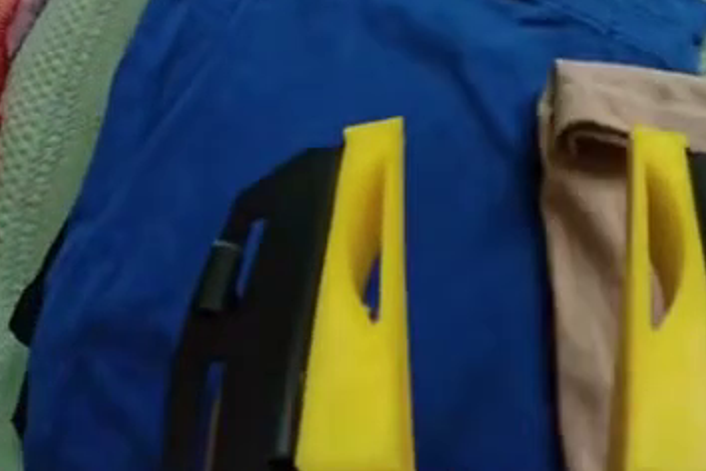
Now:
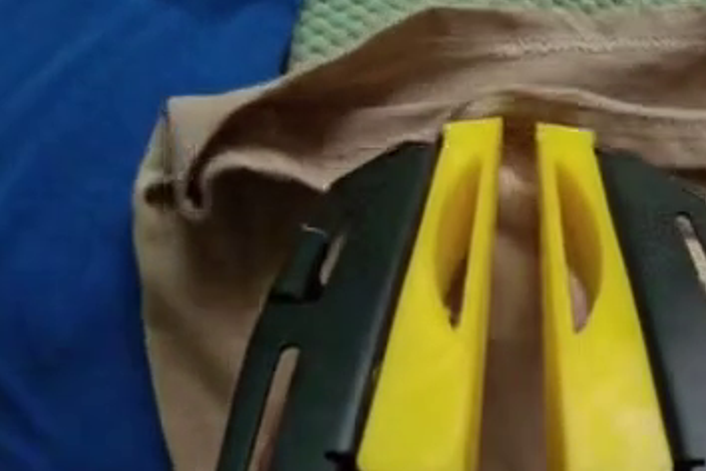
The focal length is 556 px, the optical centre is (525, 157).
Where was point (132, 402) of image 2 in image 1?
out of view
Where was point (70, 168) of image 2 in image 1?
[500, 379]
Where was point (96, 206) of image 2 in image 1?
[525, 412]
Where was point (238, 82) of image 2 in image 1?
hidden
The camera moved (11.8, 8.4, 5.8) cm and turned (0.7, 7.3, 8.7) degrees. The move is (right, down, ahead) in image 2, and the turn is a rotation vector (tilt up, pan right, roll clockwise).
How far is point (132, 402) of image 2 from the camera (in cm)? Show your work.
Same point in image 1: out of view, so can't triangulate
Depth by eye ≈ 12.8 cm
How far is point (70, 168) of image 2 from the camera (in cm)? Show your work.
Same point in image 1: (500, 379)
Lens distortion: too large to triangulate
Depth by eye ≈ 13.7 cm
